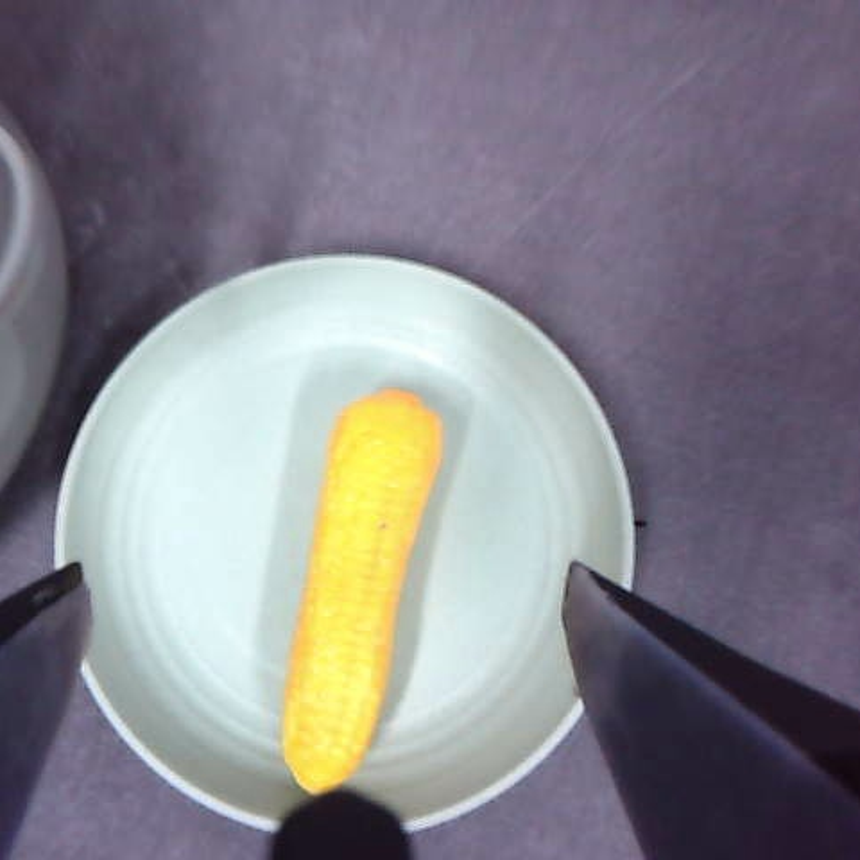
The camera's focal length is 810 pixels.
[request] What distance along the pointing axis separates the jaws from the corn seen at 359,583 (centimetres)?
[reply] 11.2
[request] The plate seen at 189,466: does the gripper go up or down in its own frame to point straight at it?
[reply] down
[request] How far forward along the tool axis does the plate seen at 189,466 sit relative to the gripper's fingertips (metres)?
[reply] 0.173
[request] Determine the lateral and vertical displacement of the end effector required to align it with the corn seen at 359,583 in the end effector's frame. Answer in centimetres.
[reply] 1.1 to the right, 7.1 down
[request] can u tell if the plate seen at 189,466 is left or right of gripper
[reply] left
